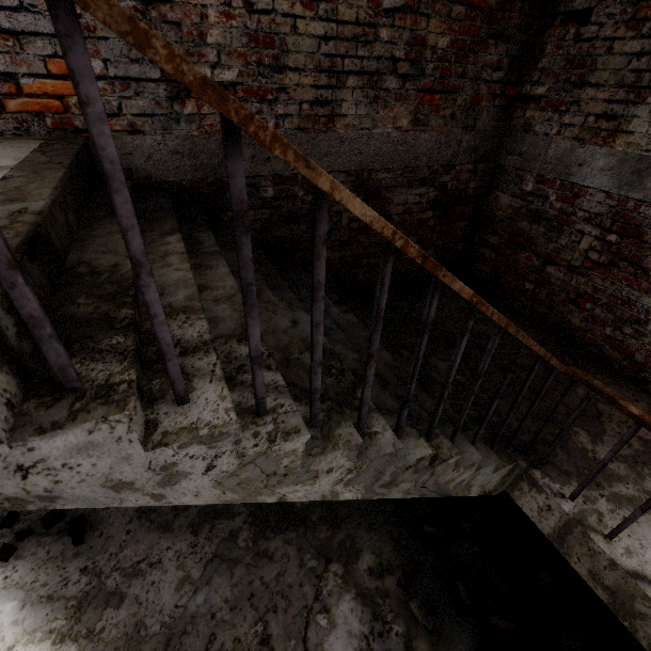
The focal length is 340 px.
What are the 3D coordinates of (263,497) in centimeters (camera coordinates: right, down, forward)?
(-20, 57, 111)

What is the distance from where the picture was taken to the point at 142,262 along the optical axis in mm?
676

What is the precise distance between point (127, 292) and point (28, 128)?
1958 millimetres

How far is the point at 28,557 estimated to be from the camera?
130 inches

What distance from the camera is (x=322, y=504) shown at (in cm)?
383

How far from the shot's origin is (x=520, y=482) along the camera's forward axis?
92.6 inches

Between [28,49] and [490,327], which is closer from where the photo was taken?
[28,49]

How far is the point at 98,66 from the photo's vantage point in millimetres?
2132

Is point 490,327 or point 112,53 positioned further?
point 490,327

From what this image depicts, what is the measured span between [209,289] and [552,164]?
11.2 ft

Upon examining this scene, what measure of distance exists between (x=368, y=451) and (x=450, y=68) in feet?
11.1

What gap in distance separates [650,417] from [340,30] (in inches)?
124

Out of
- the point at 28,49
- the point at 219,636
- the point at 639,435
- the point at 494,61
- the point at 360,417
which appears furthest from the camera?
the point at 494,61

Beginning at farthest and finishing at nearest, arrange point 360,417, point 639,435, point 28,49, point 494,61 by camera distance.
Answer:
point 494,61, point 639,435, point 28,49, point 360,417

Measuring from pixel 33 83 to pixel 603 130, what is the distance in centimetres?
410

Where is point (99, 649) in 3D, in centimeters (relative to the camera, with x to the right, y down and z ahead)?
(-187, 269, 280)

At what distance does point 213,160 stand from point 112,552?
150 inches

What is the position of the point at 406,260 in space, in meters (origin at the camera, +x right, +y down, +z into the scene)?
(0.96, -0.76, 4.05)

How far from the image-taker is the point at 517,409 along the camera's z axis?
272 centimetres

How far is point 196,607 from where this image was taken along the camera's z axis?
304cm

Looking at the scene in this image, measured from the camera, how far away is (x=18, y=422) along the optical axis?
0.68 meters

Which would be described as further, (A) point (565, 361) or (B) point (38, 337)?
(A) point (565, 361)

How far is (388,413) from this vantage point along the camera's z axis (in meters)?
1.65
